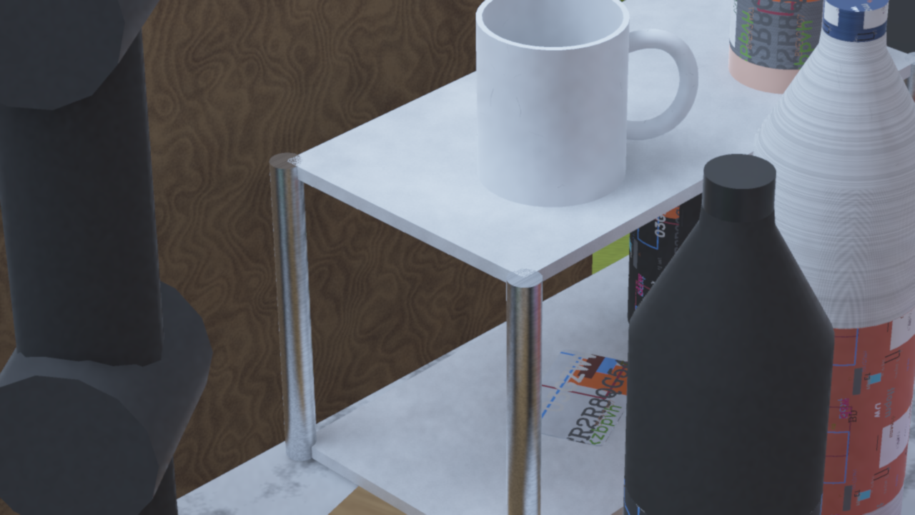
The surface at x=552, y=393 lies at roughly 1.43 m from the camera.
The surface at x=359, y=482 appears at a camera distance of 1.37 m.
The z-distance from the camera to the card located at x=583, y=397 is 1.42 m.
Looking through the camera, the bottle located at x=729, y=365 is about 1.03 m away.
